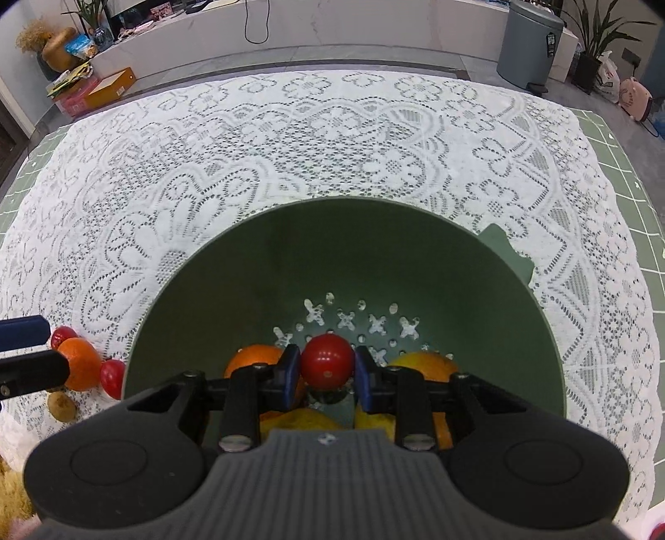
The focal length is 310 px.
Determine whether the point at (292, 52) or the point at (483, 335) is closer to the camera. Tell me briefly. The point at (483, 335).
Determine whether the point at (221, 262) or the point at (235, 142) is closer to the camera. Tell me briefly. The point at (221, 262).
Determine whether the point at (412, 379) or the point at (257, 411) is closer to the camera. Tell me briefly. The point at (257, 411).
How distant is the point at (235, 142) from the point at (231, 352)? Answer in a sentence. That's roughly 231 millimeters.
Range to the point at (231, 352)? Answer in a sentence. The point at (231, 352) sits about 181 millimeters away.
Distance between the point at (221, 262) and the point at (483, 335) please
Tell me briefly. Somewhere around 142 millimeters.
